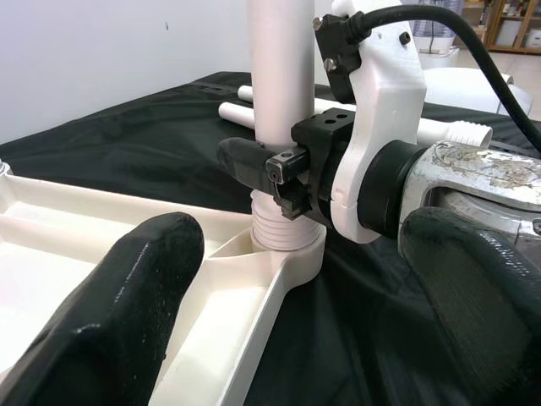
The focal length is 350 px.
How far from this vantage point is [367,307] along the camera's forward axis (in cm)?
25.8

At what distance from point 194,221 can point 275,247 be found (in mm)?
148

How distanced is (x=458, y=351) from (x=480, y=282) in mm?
18

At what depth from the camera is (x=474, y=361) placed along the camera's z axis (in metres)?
0.070

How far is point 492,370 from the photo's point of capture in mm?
65

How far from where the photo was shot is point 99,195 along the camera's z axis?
322 mm

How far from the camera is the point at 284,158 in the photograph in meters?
0.179

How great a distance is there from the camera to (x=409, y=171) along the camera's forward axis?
0.478ft

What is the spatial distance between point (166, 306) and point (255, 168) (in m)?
0.131

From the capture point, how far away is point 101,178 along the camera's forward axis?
43.5 centimetres

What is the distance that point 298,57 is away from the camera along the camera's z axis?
190mm

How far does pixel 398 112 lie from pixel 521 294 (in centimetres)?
11.4

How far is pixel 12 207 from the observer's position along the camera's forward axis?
33.9cm

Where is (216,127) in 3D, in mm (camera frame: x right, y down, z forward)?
(-98, -127, 593)

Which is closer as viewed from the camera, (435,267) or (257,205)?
(435,267)

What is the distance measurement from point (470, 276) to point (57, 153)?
563 mm

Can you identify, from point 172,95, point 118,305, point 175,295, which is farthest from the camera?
point 172,95

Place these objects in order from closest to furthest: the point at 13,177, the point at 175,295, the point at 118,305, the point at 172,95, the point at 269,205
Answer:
the point at 118,305 < the point at 175,295 < the point at 269,205 < the point at 13,177 < the point at 172,95

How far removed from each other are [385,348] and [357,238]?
0.100m

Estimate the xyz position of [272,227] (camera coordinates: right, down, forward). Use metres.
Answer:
(-0.001, 0.018, 0.237)

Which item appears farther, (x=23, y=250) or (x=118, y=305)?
(x=23, y=250)

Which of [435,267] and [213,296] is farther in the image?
[213,296]

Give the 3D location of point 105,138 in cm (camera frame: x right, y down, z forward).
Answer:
(-26.6, -10.0, 54.2)
